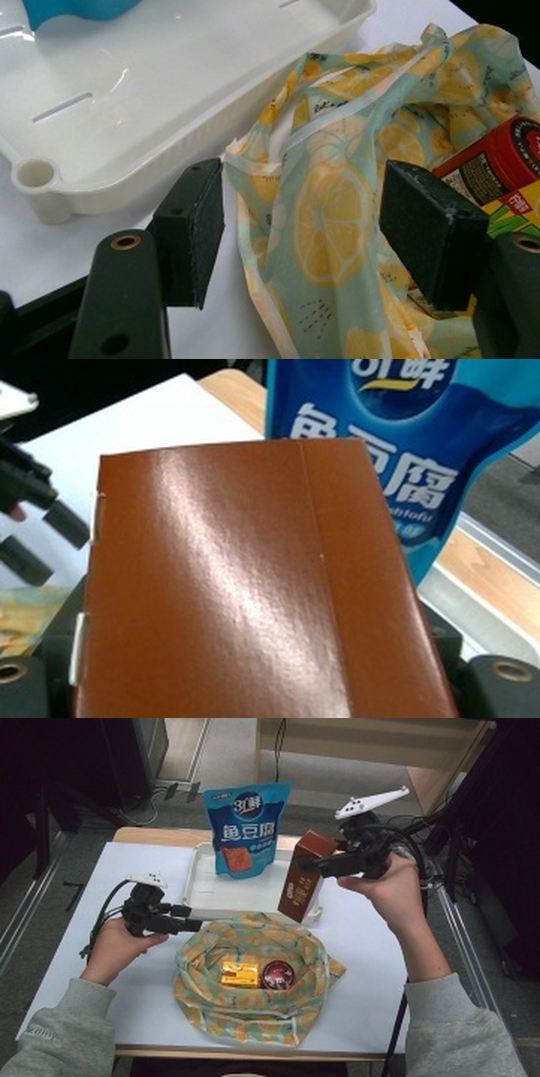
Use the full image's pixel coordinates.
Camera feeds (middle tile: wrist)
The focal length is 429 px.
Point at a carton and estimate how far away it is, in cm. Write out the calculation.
Location: (236, 591)
Endpoints: (86, 613), (415, 596)
Size in the image = sqrt((415 - 86)^2 + (613 - 596)^2) = 329 px
Real size ≈ 5.9 cm
Depth = focal length * real size / size in the image = 429 * 5.9 / 329 = 7.7 cm
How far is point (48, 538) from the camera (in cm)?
47.0
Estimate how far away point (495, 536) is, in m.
1.24
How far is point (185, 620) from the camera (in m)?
0.07
